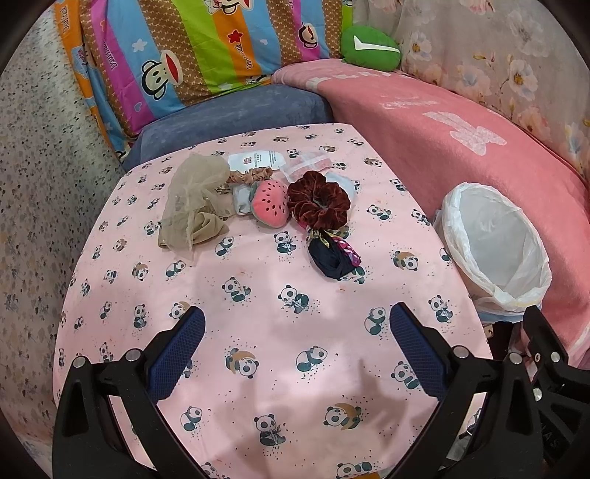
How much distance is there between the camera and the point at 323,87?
71.9 cm

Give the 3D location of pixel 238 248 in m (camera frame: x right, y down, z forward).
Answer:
(-0.078, 0.013, 0.304)

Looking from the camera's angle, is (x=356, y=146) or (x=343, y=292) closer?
(x=343, y=292)

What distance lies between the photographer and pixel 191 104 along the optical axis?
829mm

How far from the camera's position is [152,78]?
0.62m

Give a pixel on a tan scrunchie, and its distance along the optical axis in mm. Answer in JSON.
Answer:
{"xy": [249, 175], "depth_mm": 312}

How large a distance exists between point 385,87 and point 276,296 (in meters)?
0.83

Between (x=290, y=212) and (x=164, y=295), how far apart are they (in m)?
0.21

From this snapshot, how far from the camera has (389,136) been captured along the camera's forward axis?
551 mm

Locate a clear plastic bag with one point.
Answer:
(308,164)

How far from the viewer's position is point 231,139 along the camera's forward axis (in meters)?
0.52

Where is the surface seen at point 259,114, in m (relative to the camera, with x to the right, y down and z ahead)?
(-0.128, -0.433, 0.698)

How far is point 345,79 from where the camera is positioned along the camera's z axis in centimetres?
71.8

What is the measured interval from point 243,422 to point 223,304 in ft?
0.46

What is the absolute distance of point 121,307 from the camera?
251mm

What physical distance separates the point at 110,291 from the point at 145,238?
11.4cm

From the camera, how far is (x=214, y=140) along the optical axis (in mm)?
537

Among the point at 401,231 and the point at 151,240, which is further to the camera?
the point at 151,240

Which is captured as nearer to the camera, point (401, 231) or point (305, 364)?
point (305, 364)
